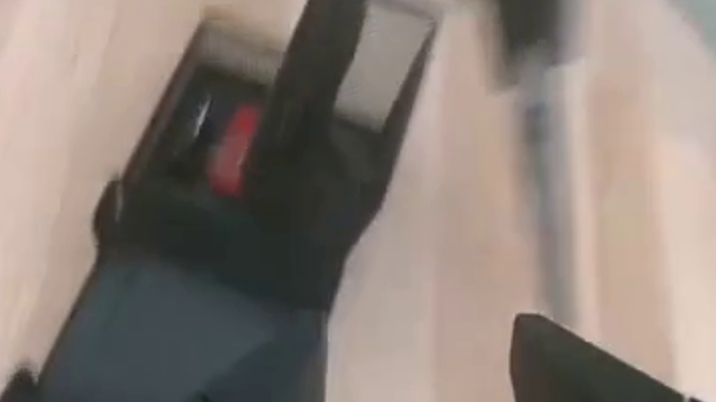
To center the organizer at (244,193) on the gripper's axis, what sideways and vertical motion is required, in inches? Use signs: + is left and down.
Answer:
(2.6, 1.1)
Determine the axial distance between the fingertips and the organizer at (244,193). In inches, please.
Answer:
8.0
